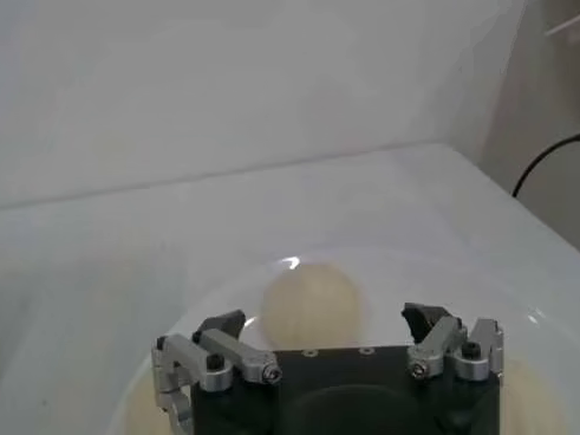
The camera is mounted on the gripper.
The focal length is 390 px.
How far back from the lens is the baozi at (313, 302)? Roughly is fine.
35 centimeters, roughly.
Out of the spot at pixel (280, 98) and the spot at pixel (228, 310), which one is the farther away?
It's the spot at pixel (280, 98).
How much distance separates the camera from the spot at pixel (169, 220)? Roughly is fine.
Depth: 50 centimeters.
Range to the spot at pixel (21, 385)? Roughly is fine.
It's 31 centimeters away.
Depth of the spot at pixel (39, 136) from the viewer? Roughly is fine.
Estimated at 54 centimeters.
Which is farther out, the spot at pixel (522, 89) or the spot at pixel (391, 300)?
The spot at pixel (522, 89) sits farther back.
